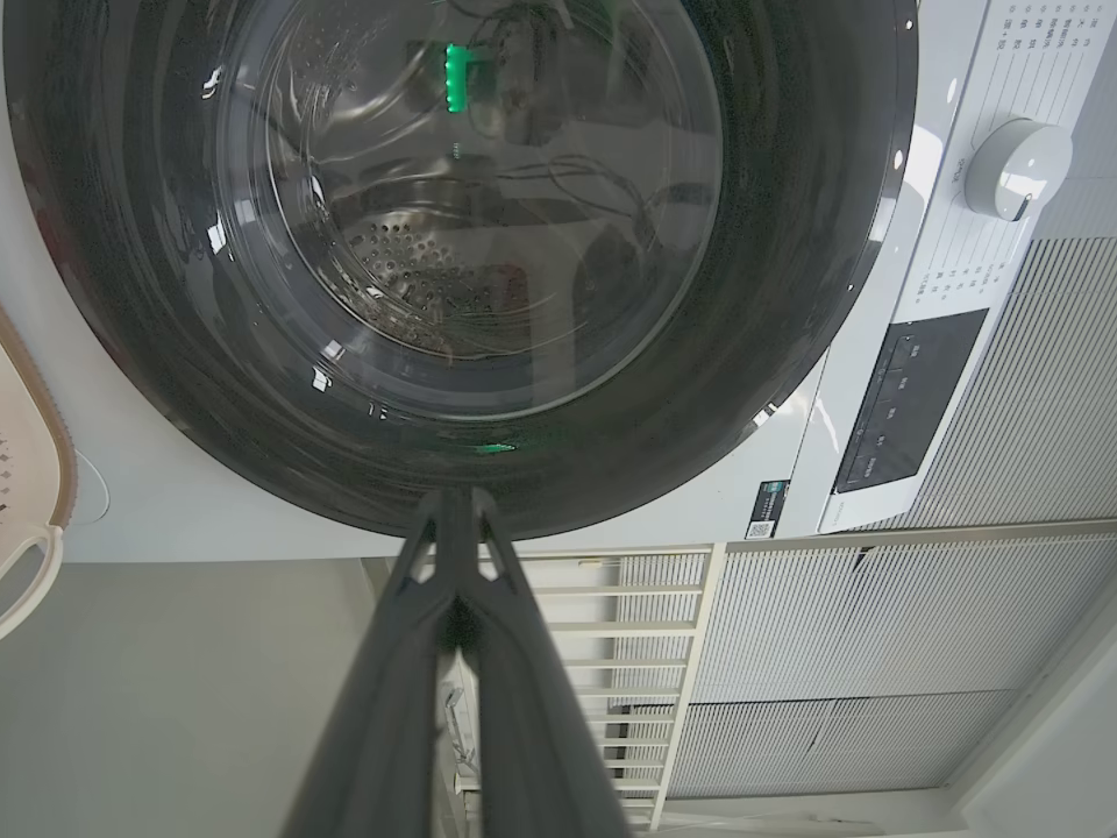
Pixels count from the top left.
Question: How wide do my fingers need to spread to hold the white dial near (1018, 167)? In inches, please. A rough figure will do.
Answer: 2 inches

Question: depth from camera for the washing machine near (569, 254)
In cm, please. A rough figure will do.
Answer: 38 centimetres

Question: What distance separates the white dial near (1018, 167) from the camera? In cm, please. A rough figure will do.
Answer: 32 centimetres

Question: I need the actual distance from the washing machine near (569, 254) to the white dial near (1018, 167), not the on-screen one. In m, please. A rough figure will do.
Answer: 0.27 metres

